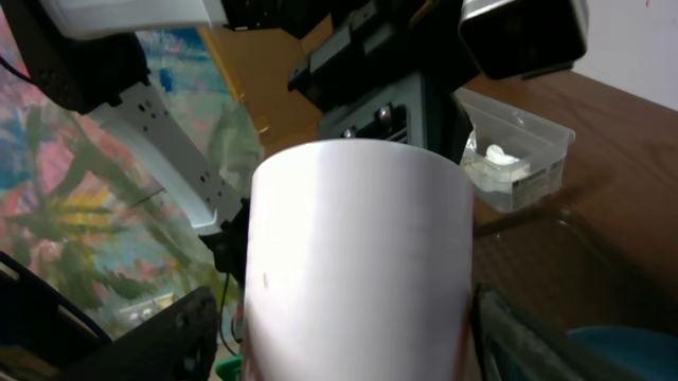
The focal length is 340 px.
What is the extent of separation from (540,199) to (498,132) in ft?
0.532

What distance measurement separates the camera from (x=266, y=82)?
93.2 cm

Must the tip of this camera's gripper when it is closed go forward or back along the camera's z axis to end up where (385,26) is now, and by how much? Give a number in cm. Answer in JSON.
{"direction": "forward", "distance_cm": 5.9}

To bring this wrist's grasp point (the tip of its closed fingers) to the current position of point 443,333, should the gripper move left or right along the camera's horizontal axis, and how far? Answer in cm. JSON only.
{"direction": "right", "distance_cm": 2.6}

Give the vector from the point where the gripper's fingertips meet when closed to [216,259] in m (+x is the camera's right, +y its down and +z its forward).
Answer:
(-0.163, 0.063, 0.376)

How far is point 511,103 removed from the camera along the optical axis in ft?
2.558

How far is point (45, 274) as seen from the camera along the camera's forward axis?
1.229 metres

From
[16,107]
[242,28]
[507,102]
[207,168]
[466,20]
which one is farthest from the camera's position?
[16,107]

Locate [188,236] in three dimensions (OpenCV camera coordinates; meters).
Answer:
(-0.534, 0.173, 1.240)

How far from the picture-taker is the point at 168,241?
1.236 meters

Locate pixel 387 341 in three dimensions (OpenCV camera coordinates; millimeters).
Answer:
(11, 34, 75)

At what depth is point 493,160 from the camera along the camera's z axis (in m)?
0.622

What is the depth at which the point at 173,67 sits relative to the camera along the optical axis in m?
0.897

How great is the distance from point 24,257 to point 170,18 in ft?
4.488

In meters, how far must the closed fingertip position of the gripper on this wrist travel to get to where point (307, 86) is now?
0.121

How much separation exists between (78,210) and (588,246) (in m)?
1.345

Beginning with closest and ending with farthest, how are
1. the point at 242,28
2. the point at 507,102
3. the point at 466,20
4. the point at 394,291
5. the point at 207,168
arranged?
1. the point at 394,291
2. the point at 466,20
3. the point at 242,28
4. the point at 207,168
5. the point at 507,102

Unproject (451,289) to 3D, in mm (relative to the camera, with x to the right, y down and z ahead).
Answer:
(29, 25, 85)

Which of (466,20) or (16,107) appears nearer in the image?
(466,20)

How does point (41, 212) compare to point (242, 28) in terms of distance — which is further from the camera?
point (41, 212)

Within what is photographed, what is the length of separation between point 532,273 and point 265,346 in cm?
45.5

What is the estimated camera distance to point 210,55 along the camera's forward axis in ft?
2.956

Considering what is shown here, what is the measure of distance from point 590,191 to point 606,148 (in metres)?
0.116

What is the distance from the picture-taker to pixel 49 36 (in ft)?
0.972

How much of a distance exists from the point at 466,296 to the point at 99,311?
1.679 metres

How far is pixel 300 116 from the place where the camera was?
1.008 meters

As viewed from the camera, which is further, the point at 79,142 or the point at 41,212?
the point at 41,212
